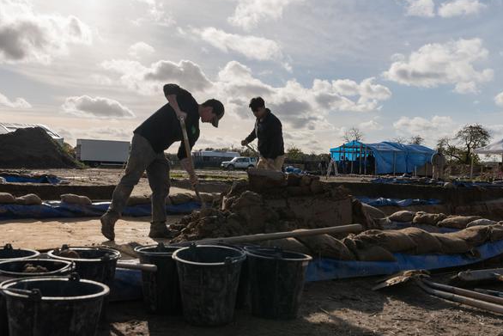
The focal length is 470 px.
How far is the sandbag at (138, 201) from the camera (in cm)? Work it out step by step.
Edges: (127, 202), (151, 200)
Real size ~ 40.0 cm
Size in the image = sqrt((151 - 127)**2 + (202 - 200)**2) = 24 px
Distance = focal length * real size / size in the image = 470 * 40.0 / 24 = 783.3 cm
